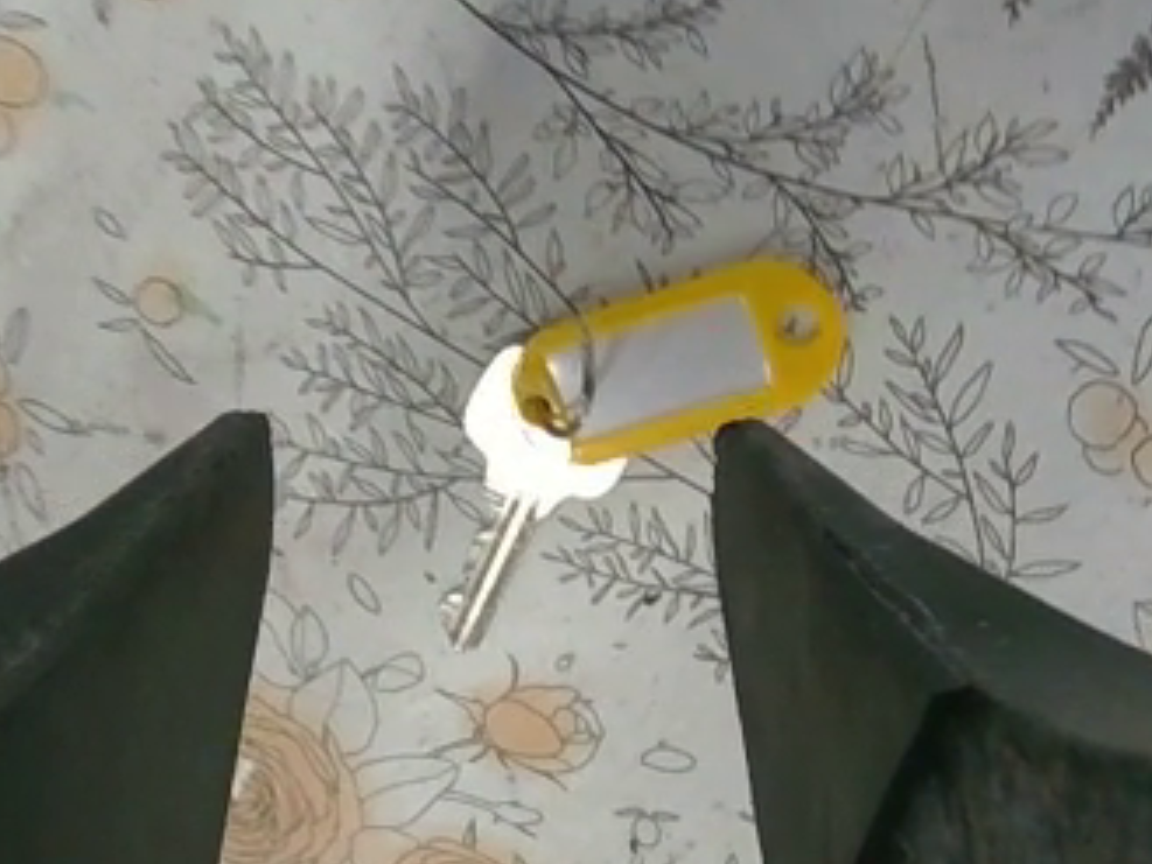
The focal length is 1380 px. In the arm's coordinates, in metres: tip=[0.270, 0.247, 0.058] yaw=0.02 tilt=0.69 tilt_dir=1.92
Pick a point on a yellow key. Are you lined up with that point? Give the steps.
Yellow key: at (649, 372)
Where the gripper would land, going straight down: (584, 339)
Offset right in the picture ≈ 0.009 m
Offset up in the picture ≈ -0.004 m
Picture right, in the arm's axes = (cos(yaw), sin(yaw)) = (cos(0.02), sin(0.02)) = (1.000, 0.020)
Picture up, in the arm's axes = (-sin(yaw), cos(yaw)) = (-0.020, 1.000)
Move = offset right × picture right + offset up × picture up = 0.009 × (1.000, 0.020) + (-0.004) × (-0.020, 1.000) = (0.009, -0.004) m
Goal = tip + move = (0.270, 0.247) + (0.009, -0.004) = (0.279, 0.243) m
Length of the move = √(0.009² + (-0.004)²) = 0.010 m
Lined up (within 0.02 m)? 0.010 < 0.02, so yes
